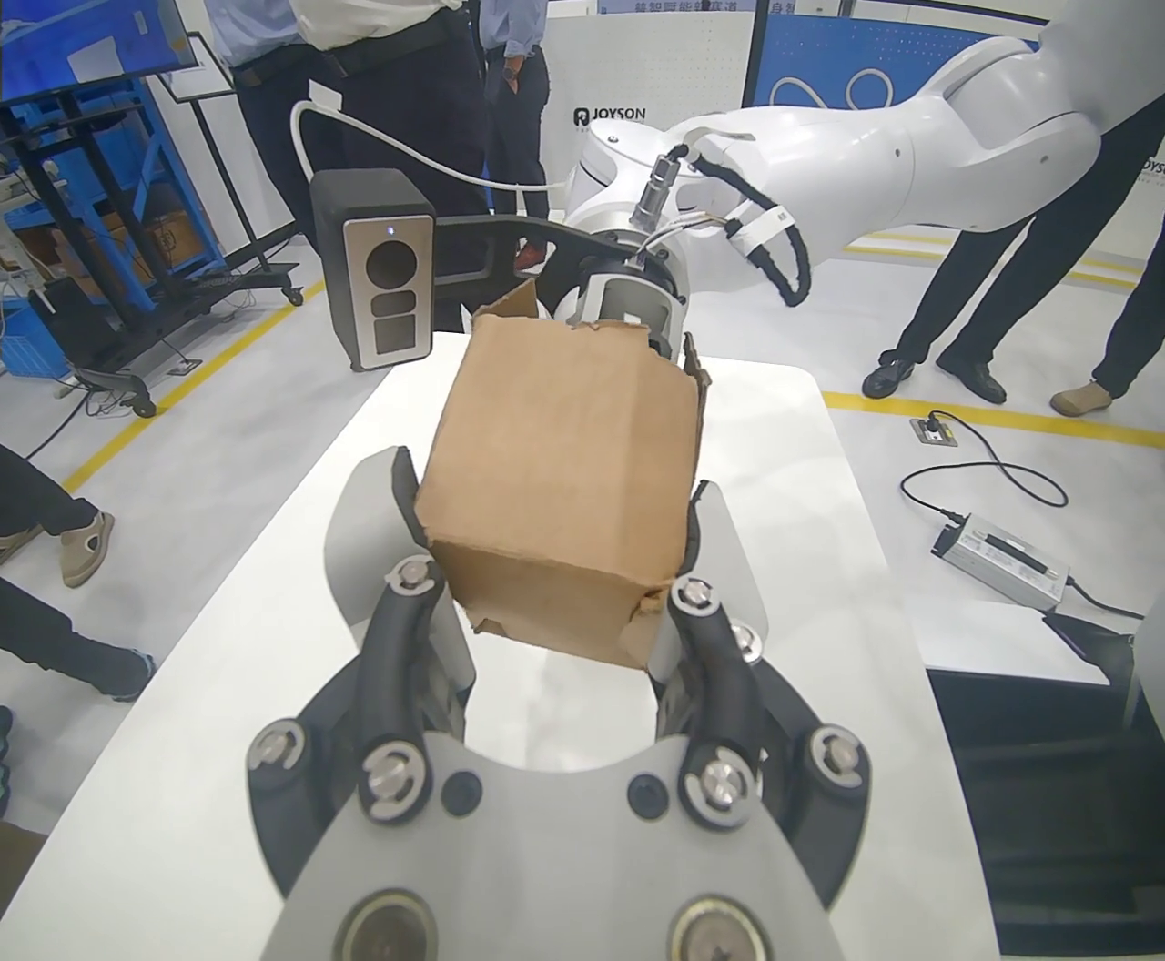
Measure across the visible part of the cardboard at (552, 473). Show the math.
Real size ≈ 6.9 cm
Opposite edges: (435, 438), (686, 514)
Size in the image = sqrt((686 - 435)^2 + (514 - 438)^2) = 262 px
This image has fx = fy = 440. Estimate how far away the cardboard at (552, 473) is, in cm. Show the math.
Distance from the camera = focal length * real size / size in the image = 440 * 6.9 / 262 = 11.6 cm
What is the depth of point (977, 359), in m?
1.49
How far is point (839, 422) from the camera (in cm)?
145.5
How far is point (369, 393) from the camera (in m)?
1.65
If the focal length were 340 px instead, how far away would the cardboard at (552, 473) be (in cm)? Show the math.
Distance from the camera = focal length * real size / size in the image = 340 * 6.9 / 262 = 9.0 cm
